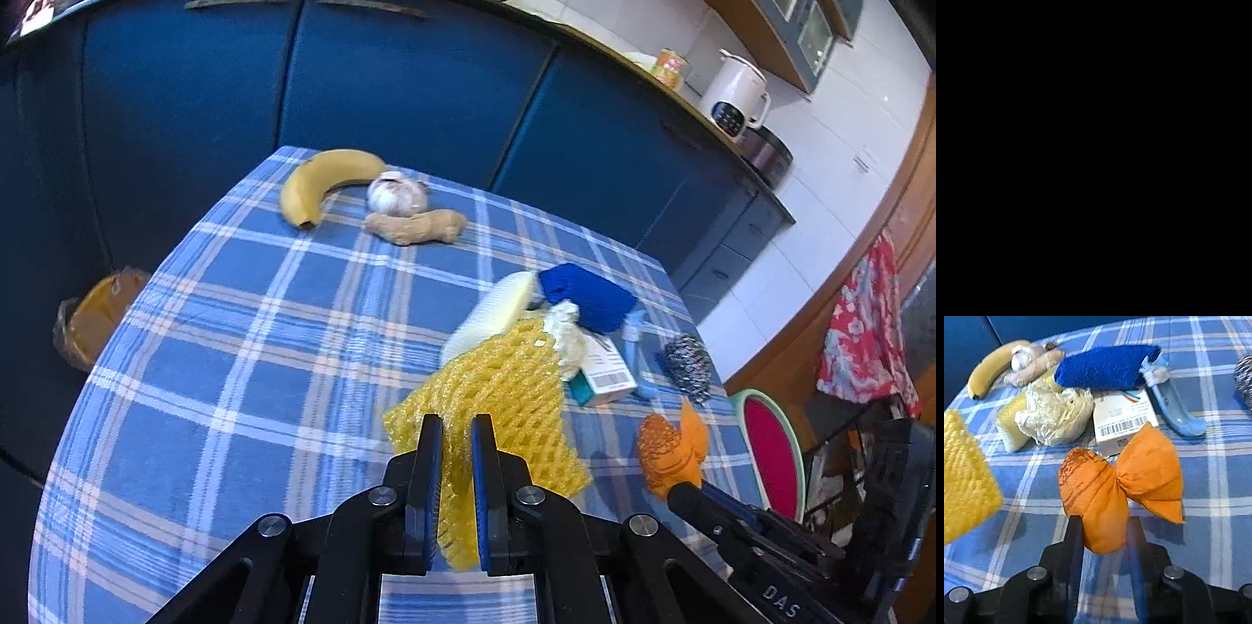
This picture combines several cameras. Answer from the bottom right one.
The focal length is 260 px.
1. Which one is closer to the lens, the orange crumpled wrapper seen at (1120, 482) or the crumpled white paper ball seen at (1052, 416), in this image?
The orange crumpled wrapper
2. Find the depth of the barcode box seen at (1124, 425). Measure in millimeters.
Around 199 mm
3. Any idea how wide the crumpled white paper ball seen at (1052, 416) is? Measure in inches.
Around 2.0 in
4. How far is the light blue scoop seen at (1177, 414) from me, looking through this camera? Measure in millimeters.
Around 198 mm
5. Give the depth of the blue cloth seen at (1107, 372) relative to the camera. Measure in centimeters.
Around 21.1 cm
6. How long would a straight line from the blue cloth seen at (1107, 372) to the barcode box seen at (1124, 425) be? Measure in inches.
Around 2.0 in
